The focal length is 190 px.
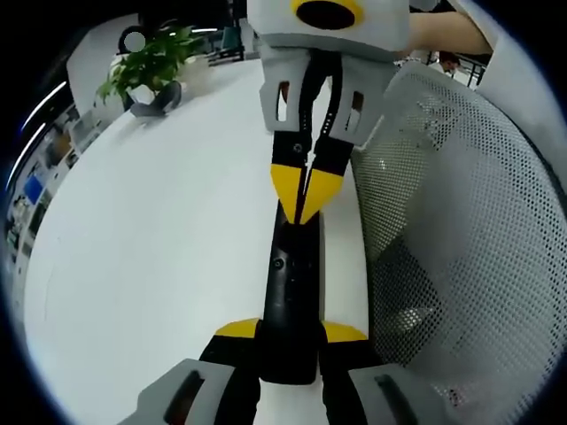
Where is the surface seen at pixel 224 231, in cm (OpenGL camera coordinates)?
(-6.6, -0.3, -17.3)

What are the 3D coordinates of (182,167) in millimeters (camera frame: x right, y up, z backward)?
(-158, 87, -226)

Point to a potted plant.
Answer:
(146, 66)

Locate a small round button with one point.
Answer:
(278, 263)

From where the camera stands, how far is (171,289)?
140 millimetres

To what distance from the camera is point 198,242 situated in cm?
16.6

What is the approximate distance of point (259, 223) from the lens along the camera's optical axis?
0.178 m

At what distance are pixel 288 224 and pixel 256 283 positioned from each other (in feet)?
0.187

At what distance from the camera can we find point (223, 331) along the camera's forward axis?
0.086m

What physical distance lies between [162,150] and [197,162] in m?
0.114

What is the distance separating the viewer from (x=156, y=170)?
0.751 feet

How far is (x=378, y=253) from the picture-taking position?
6.85 inches

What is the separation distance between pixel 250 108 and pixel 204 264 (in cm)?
33.1

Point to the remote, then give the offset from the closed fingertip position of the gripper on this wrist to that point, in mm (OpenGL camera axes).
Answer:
(291,297), offset (1, -1, -9)

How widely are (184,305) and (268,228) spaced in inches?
4.20

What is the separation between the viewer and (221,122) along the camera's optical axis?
0.296 m

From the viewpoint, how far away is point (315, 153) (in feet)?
0.395

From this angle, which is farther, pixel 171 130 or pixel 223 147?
pixel 171 130

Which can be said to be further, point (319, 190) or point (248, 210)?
point (248, 210)

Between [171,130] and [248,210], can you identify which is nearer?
[248,210]
